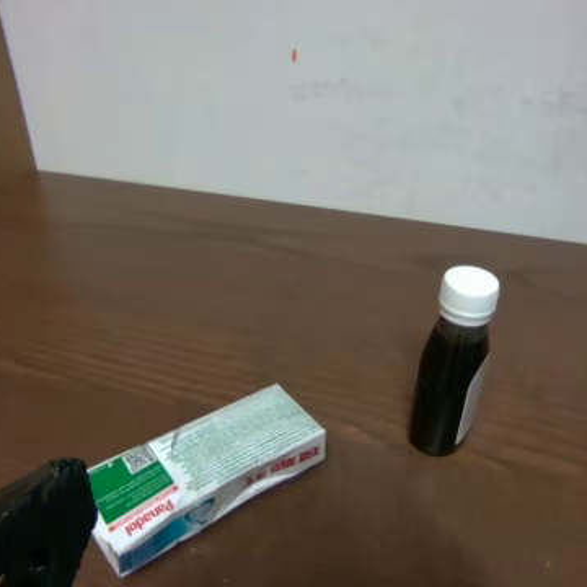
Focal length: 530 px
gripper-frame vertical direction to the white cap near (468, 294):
down
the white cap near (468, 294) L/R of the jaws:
right
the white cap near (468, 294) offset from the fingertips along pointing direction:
16.9 centimeters
